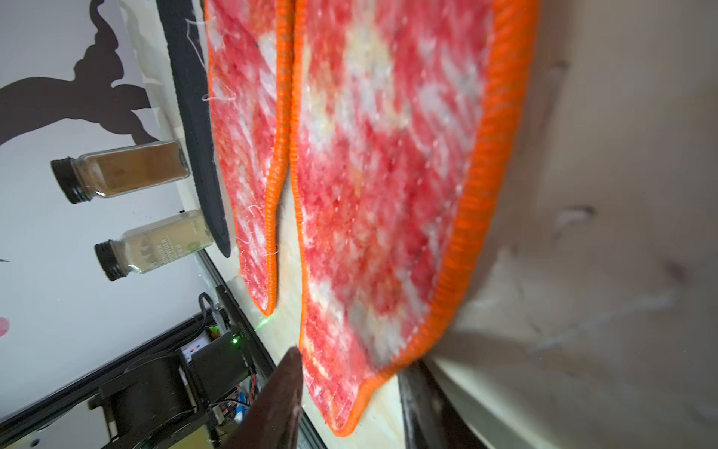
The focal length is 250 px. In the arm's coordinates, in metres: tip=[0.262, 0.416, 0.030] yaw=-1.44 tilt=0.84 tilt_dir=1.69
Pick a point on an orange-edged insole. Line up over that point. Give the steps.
Orange-edged insole: at (412, 73)
Where the gripper would land: (358, 354)
Error right in the image ≈ 0.013 m
Error up in the image ≈ 0.089 m
Image right, in the arm's axes = (cos(yaw), sin(yaw)) = (cos(-1.44), sin(-1.44)) = (0.130, -0.991)
Image up, in the arm's axes = (-sin(yaw), cos(yaw)) = (0.991, 0.130)
Move = error right · image right + error up · image up = 0.013 · (0.130, -0.991) + 0.089 · (0.991, 0.130) = (0.090, -0.001) m
Target = tip + move = (0.262, 0.416) + (0.090, -0.001) = (0.352, 0.415) m
Distance to move = √(0.090² + (-0.001)²) = 0.090 m
Lined up before moving (within 0.02 m)? 0.090 ≥ 0.02, so no
